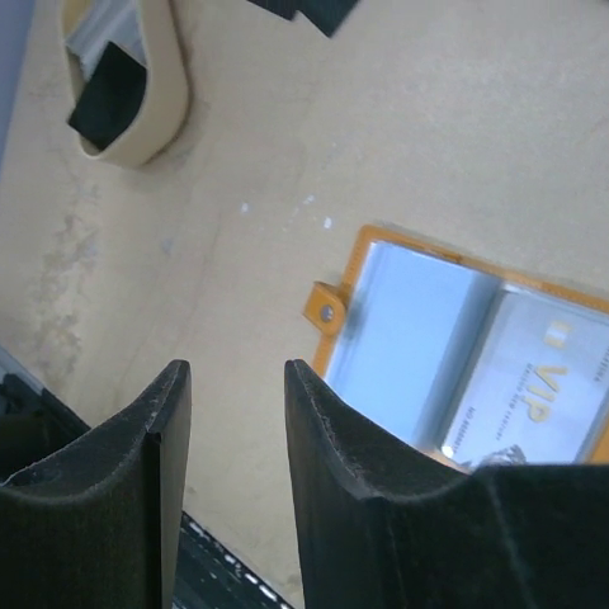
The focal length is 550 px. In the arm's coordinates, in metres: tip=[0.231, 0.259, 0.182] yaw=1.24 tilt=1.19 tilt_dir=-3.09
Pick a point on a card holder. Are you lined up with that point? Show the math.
Card holder: pixel (420, 415)
Spot straight below the gripper: (464, 379)
Gap right in the image ≈ -0.020 m
Gap up in the image ≈ -0.018 m
Image right, in the arm's axes = (cos(yaw), sin(yaw)) = (cos(1.24), sin(1.24)) = (0.325, 0.946)
Image up, in the arm's axes = (-sin(yaw), cos(yaw)) = (-0.946, 0.325)
Move = gap right × image right + gap up × image up = -0.020 × (0.325, 0.946) + (-0.018) × (-0.946, 0.325) = (0.011, -0.025) m
New position = tip + move = (0.231, 0.259) + (0.011, -0.025) = (0.242, 0.234) m
Length of the move = √(0.011² + (-0.025)²) = 0.027 m
Lined up (within 0.02 m)? 0.027 ≥ 0.02, so no
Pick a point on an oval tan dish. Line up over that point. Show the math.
Oval tan dish: pixel (151, 130)
Spot straight below the gripper: (464, 379)
Gap right in the image ≈ -0.209 m
Gap up in the image ≈ 0.188 m
Image right, in the arm's axes = (cos(yaw), sin(yaw)) = (cos(1.24), sin(1.24)) = (0.325, 0.946)
Image up, in the arm's axes = (-sin(yaw), cos(yaw)) = (-0.946, 0.325)
Move = gap right × image right + gap up × image up = -0.209 × (0.325, 0.946) + 0.188 × (-0.946, 0.325) = (-0.246, -0.137) m
New position = tip + move = (0.231, 0.259) + (-0.246, -0.137) = (-0.015, 0.122) m
Length of the move = √((-0.246)² + (-0.137)²) = 0.282 m
Lined up already (within 0.02 m)? 0.282 ≥ 0.02, so no
